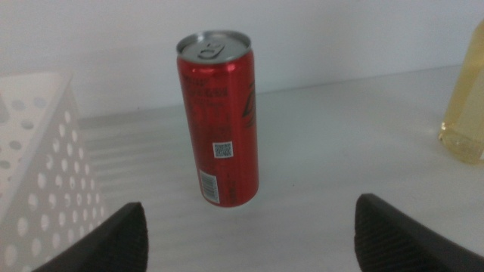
The can has a depth from the camera of 23.8 centimetres.
For alignment with the can, the direction of travel is left.
